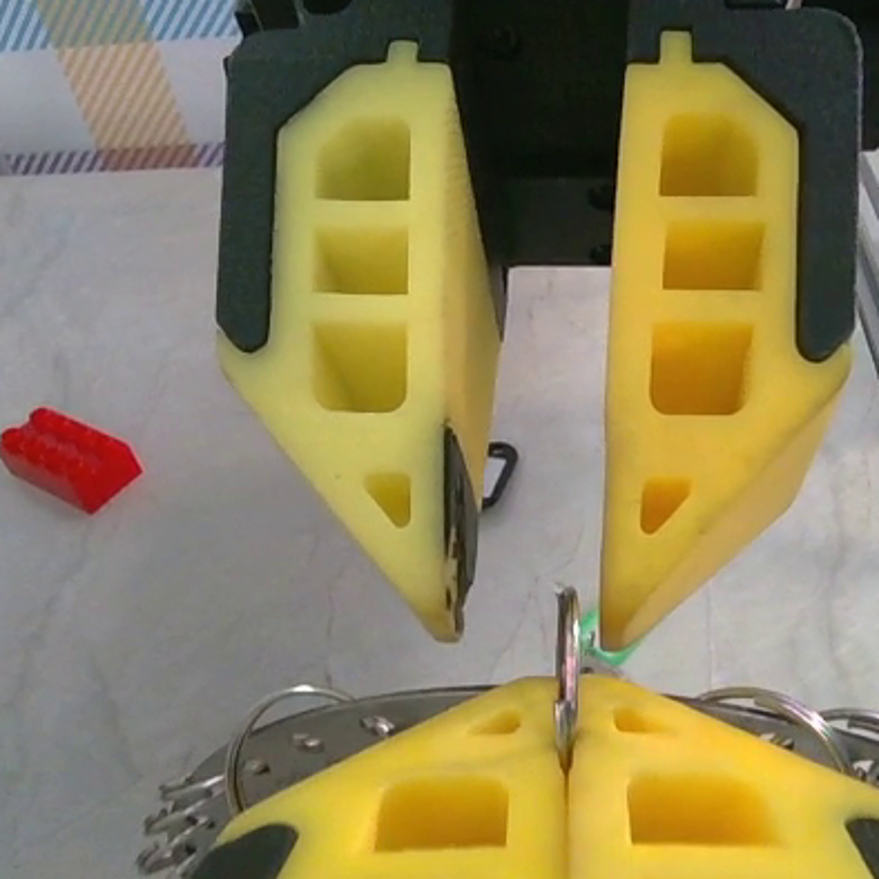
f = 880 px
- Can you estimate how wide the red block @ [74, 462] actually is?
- 3.5 cm
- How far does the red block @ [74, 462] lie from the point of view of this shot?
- 40.3 cm
